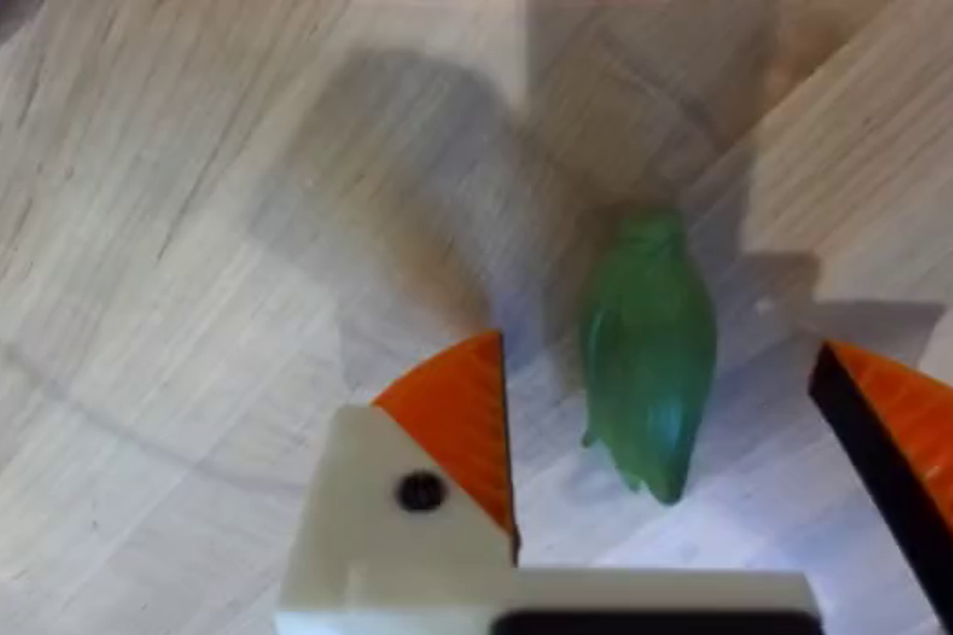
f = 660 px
> The length of the vegetable is what?
87 millimeters
> To grasp the vegetable, what opening width is needed?
39 millimeters
> What depth would a depth sensor at the camera report for the vegetable?
180 millimeters
